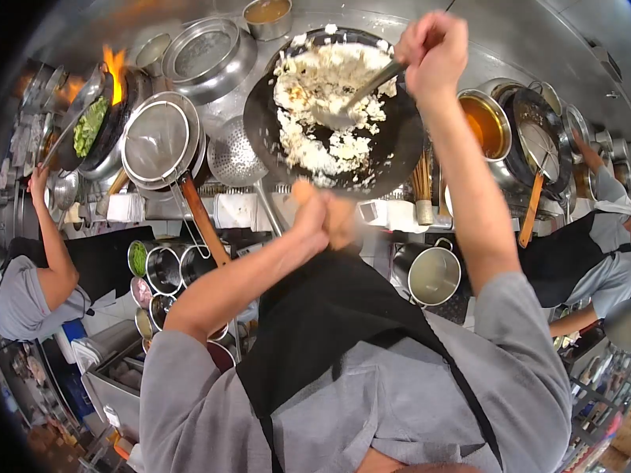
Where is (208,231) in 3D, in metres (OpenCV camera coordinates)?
(-0.267, -0.014, 0.562)

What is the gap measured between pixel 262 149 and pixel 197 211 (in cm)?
23.8

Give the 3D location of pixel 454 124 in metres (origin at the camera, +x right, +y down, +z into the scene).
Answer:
(0.157, -0.133, 0.226)

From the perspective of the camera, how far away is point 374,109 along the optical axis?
0.616 metres

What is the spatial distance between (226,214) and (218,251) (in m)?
0.216

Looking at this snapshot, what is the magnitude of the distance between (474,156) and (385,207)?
0.507 metres

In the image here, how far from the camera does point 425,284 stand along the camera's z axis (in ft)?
3.457

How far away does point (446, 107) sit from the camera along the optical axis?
0.715ft

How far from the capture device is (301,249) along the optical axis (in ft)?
1.233

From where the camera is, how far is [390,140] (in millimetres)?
609

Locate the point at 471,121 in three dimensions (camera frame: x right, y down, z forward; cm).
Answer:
(50.3, -38.9, 61.4)

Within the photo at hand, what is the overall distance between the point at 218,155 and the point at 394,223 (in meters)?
0.619

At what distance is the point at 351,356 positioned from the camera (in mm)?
230

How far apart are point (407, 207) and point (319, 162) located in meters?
0.331

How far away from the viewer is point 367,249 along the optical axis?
151.1 cm

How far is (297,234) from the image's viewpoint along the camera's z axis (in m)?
0.368

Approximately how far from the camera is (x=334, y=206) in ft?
1.414

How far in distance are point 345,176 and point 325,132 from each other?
0.152 m
